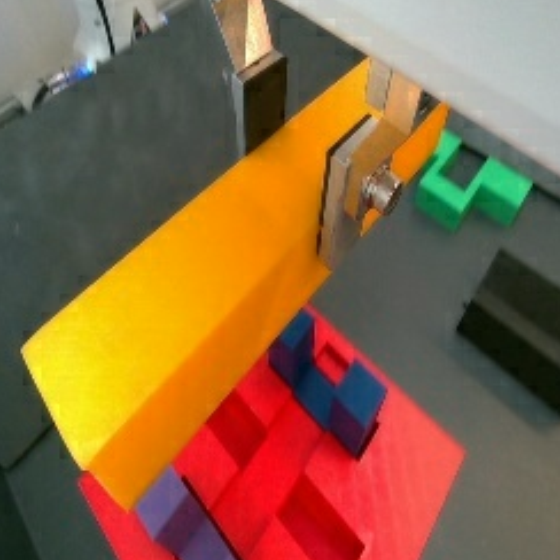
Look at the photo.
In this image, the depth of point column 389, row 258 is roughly 45.9 centimetres.
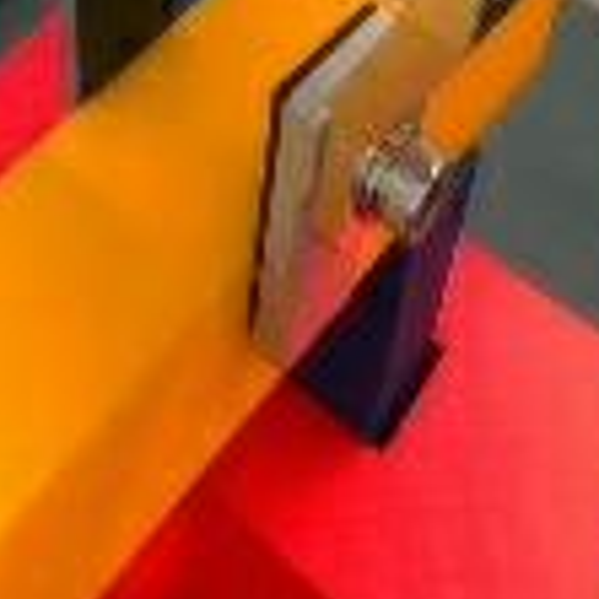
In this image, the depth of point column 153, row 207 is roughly 12.9 centimetres.
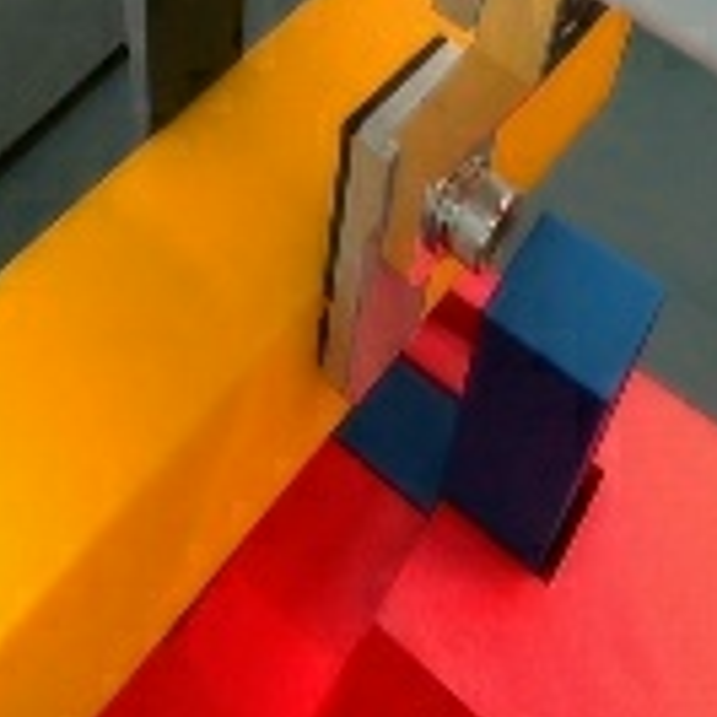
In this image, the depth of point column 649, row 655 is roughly 21.6 centimetres.
